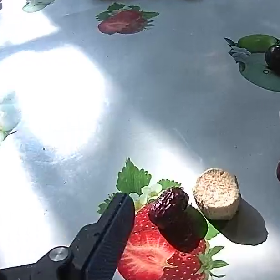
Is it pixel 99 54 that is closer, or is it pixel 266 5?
pixel 99 54

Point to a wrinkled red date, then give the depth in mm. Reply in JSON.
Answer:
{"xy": [168, 206], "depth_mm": 156}

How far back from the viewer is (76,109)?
237mm

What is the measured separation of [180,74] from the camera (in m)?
0.244

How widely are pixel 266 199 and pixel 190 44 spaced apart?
0.575ft

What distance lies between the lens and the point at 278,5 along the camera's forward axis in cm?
30.6

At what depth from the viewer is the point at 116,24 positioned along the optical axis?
12.28 inches

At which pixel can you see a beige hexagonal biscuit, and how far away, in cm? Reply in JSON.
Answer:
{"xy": [217, 193], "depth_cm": 15.3}

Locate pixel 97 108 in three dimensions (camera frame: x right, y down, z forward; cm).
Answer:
(-3.6, -2.6, 23.4)

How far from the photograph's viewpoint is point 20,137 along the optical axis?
0.229 metres

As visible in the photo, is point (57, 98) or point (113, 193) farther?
point (57, 98)

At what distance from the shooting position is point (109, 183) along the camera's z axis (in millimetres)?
191

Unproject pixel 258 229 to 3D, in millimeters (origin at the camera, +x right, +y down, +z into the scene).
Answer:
(69, 56, 154)

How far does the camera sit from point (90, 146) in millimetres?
212

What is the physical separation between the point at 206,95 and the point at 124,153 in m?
0.084

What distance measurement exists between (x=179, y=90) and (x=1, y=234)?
7.23 inches

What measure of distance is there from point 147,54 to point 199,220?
16.9cm

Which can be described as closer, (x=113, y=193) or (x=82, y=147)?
(x=113, y=193)

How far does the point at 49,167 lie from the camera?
0.207 m
